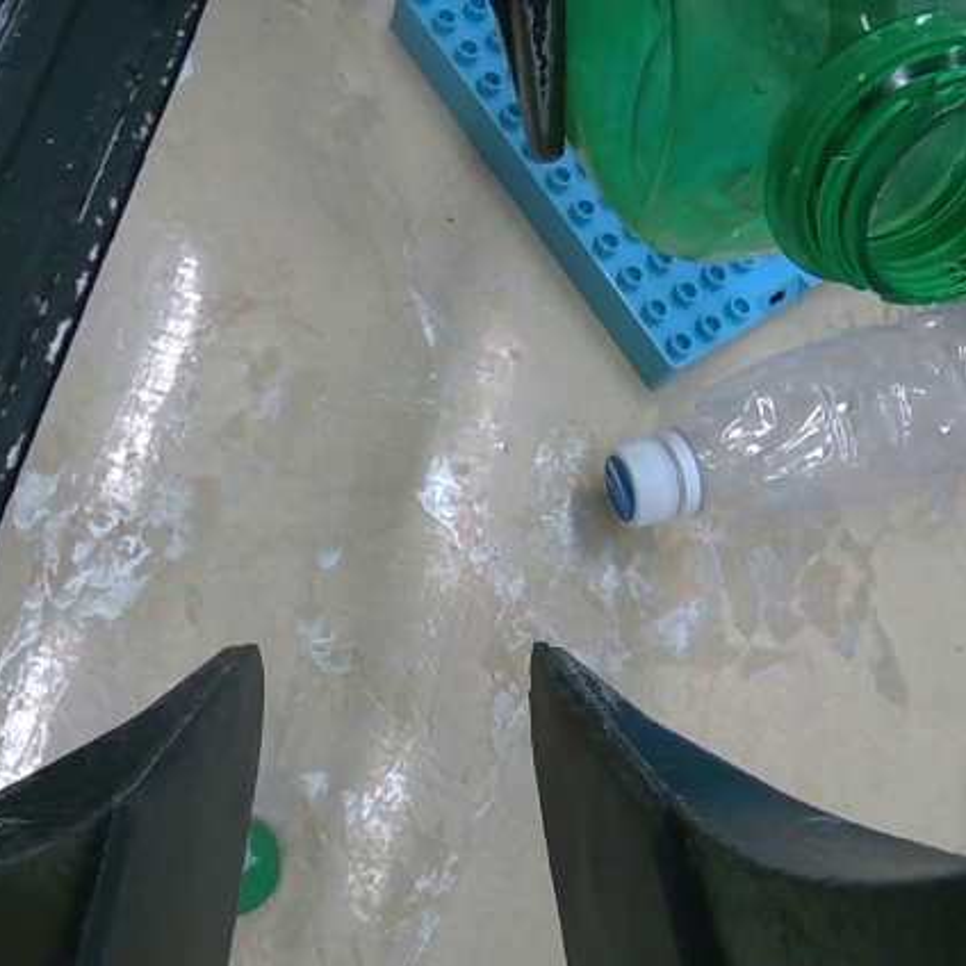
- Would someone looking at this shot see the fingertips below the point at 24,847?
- No.
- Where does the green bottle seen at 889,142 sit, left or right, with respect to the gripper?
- Right.
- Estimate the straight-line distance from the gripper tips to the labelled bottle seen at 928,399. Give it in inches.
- Around 10.0 inches.
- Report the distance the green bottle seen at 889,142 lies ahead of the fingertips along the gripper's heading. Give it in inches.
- Around 0.5 inches.
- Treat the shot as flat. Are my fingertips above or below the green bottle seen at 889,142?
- Below.
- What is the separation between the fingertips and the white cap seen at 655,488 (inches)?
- Around 7.3 inches.
